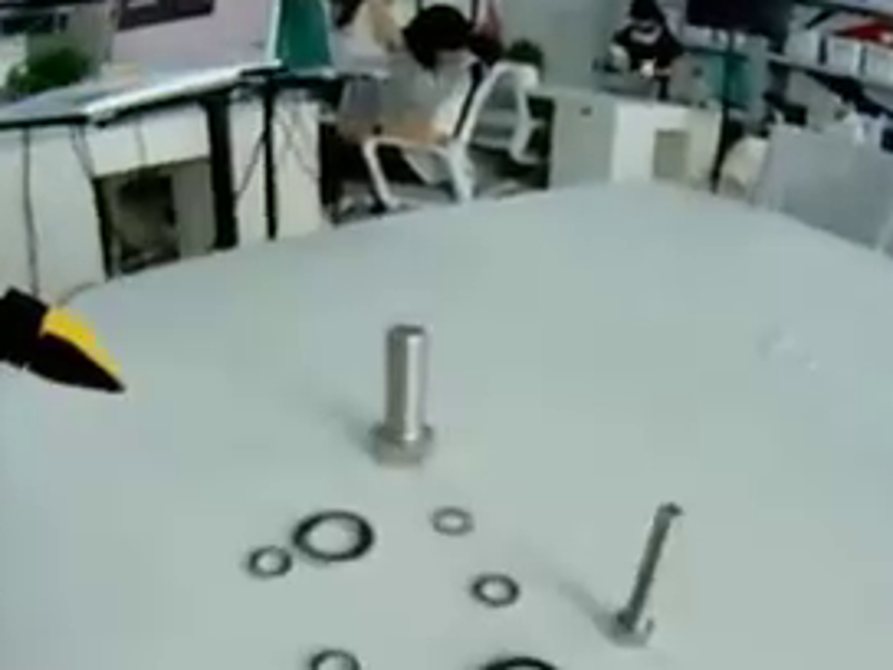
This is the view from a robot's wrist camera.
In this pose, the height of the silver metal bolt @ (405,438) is 6 cm.
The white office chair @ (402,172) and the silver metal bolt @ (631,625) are 238 cm apart.
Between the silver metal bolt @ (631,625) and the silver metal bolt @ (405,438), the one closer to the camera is the silver metal bolt @ (631,625).
